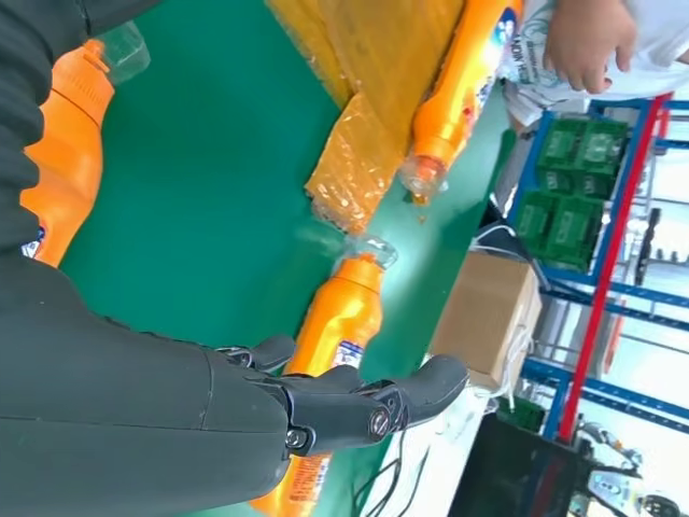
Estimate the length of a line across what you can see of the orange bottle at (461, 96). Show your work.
Actual size ≈ 6.5 cm
Endpoints: (435, 85), (483, 106)
Size in the image = √((483 − 435)² + (106 − 85)²) = 52 px
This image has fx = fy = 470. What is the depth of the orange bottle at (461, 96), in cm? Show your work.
Depth = focal length × actual size / size in the image = 470 × 6.5 / 52 = 58.8 cm
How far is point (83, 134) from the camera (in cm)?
21.4
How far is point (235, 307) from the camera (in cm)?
41.7
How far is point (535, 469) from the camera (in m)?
1.812
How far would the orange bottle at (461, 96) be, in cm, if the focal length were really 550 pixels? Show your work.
Depth = focal length × actual size / size in the image = 550 × 6.5 / 52 = 68.8 cm
